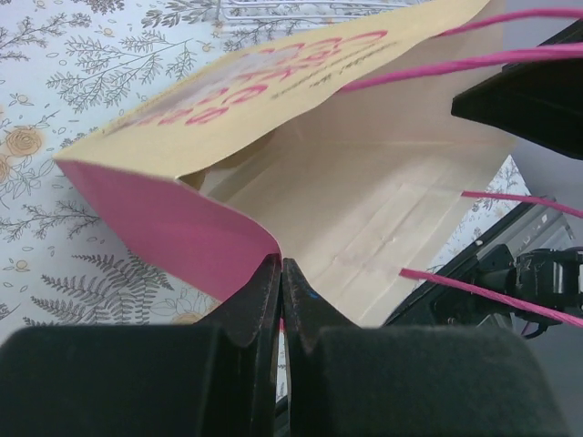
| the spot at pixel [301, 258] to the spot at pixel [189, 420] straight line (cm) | 20 |
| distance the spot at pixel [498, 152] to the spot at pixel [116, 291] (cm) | 34 |
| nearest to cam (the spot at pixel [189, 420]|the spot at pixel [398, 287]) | spot at pixel [189, 420] |
